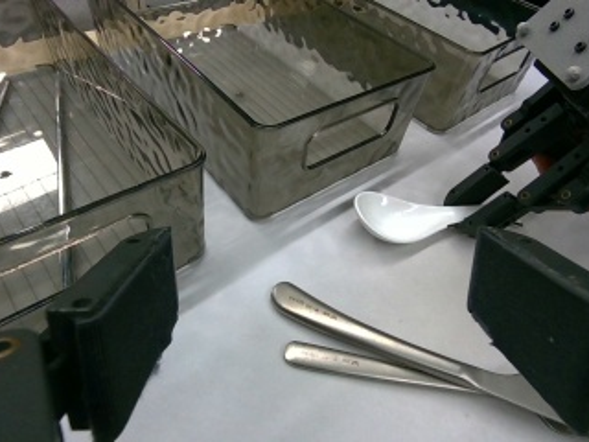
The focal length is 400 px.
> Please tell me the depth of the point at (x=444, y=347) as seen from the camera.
~8.8 in
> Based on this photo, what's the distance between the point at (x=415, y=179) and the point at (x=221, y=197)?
~5.9 in
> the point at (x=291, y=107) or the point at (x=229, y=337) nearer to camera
The point at (x=229, y=337)
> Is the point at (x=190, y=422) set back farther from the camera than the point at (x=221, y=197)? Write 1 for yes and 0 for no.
0
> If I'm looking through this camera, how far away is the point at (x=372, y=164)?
~12.5 in
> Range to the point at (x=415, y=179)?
~12.3 in
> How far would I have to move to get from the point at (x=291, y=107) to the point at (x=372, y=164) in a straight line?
~3.6 in
